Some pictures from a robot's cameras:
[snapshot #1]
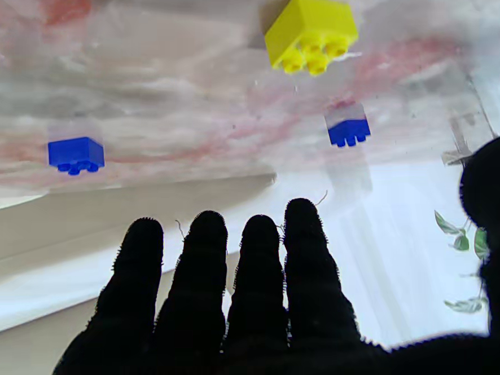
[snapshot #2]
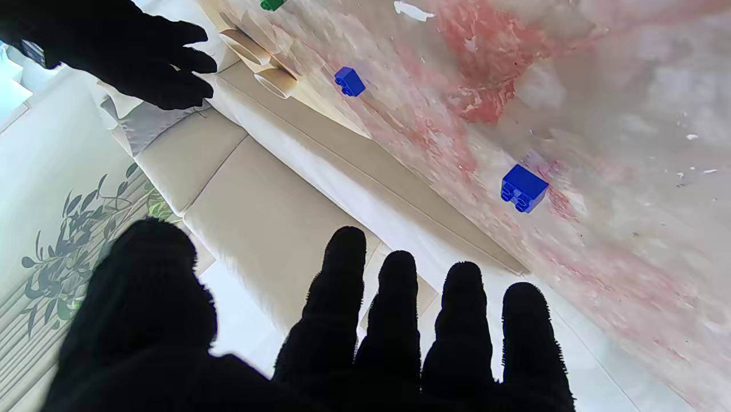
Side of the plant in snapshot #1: right.
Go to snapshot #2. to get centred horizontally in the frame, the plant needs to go right.
